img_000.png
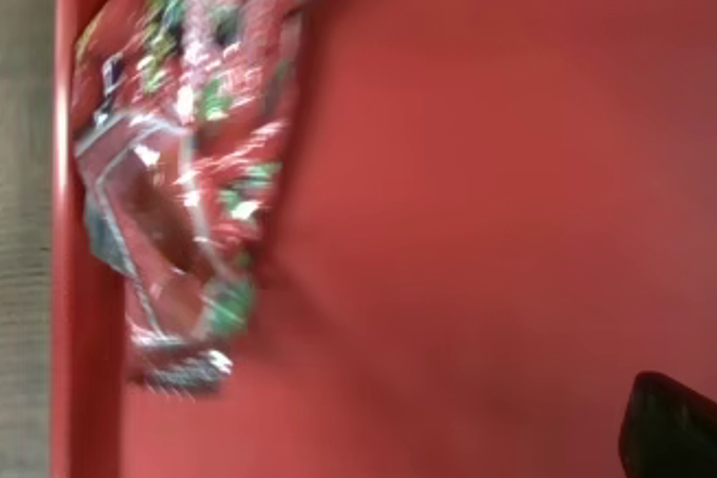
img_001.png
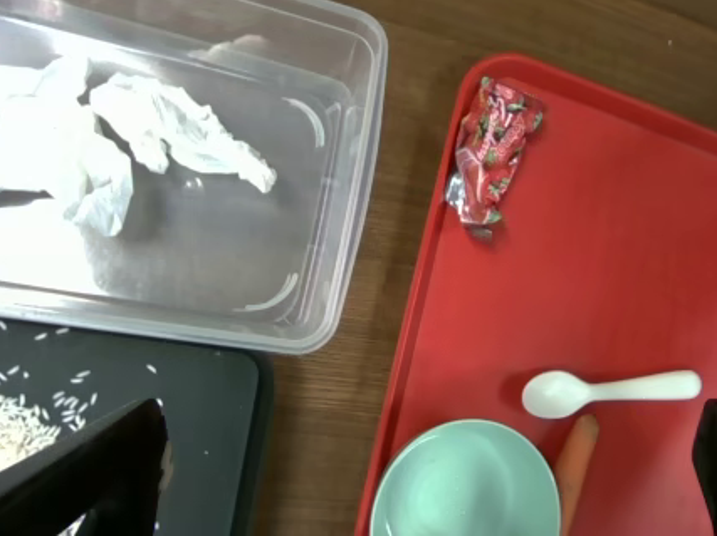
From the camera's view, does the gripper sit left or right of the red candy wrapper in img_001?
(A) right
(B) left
(B)
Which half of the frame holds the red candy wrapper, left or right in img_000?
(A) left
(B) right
(A)
